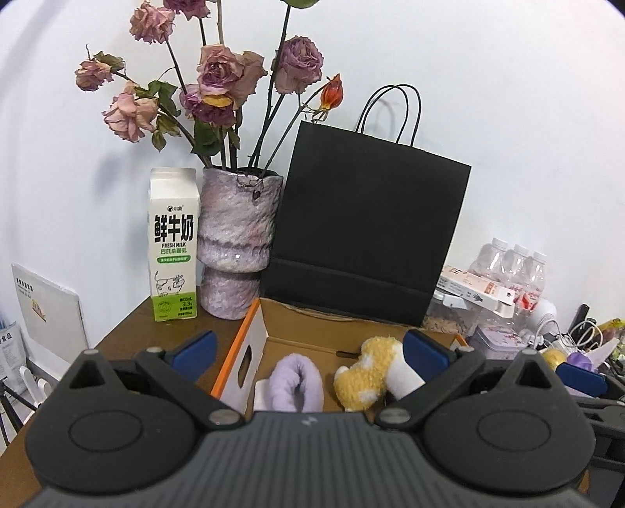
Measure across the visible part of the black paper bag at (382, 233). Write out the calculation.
True size ≈ 25.1 cm
Opposite edges: (279, 207), (448, 251)
Size in pixels = √((448 - 279)² + (251 - 207)²) = 175 px
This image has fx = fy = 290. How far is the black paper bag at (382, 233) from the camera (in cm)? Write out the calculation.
Depth = focal length × true size / size in pixels = 290 × 25.1 / 175 = 41.6 cm
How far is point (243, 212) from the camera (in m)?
0.393
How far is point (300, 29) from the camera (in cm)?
39.7
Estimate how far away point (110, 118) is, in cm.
24.6
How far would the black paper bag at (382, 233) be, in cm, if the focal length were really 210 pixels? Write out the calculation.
Depth = focal length × true size / size in pixels = 210 × 25.1 / 175 = 30.1 cm
